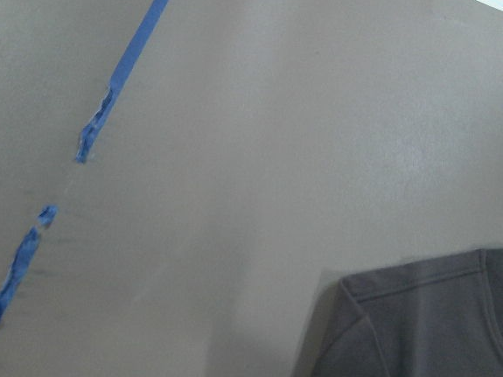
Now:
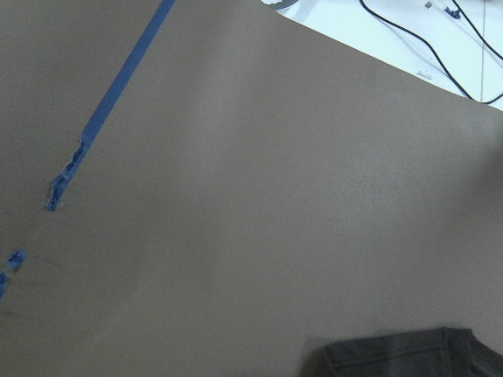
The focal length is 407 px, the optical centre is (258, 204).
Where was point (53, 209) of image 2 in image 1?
[83, 161]
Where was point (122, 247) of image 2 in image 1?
[159, 199]
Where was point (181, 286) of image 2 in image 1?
[225, 240]
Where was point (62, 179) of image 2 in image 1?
[91, 129]
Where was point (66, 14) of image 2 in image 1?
out of view
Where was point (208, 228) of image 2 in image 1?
[251, 177]
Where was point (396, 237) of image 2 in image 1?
[466, 182]
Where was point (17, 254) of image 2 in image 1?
[47, 209]
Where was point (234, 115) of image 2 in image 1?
[274, 54]
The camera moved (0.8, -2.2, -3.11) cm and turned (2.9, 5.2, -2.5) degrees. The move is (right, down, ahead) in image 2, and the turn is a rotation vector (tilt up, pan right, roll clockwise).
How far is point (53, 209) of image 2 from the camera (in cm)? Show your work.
Same point in image 1: (83, 161)
Lens distortion: small
With the camera's turn undone = (83, 161) rotated by (-2.9, -5.2, 2.5) degrees = (40, 172)
Shift in y = 172 - 209 = -37 px
Pixels from centre = 172 - 204 = -32 px
Depth = (focal length * move down - pixels from centre * move ahead) / shift = (407 * (-2.2) - (-32) * (-3.11)) / (-37) = (-895.4 - 99.52) / (-37) = -994.92 / (-37) = 26.9 cm
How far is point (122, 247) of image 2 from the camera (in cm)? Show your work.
Same point in image 1: (159, 199)
Lens distortion: small
With the camera's turn undone = (159, 199) rotated by (-2.9, -5.2, 2.5) degrees = (119, 215)
Shift in y = 215 - 247 = -32 px
Pixels from centre = 215 - 204 = 11 px
Depth = (focal length * move down - pixels from centre * move ahead) / shift = (407 * (-2.2) - 11 * (-3.11)) / (-32) = (-895.4 - (-34.21)) / (-32) = -861.19 / (-32) = 26.9 cm
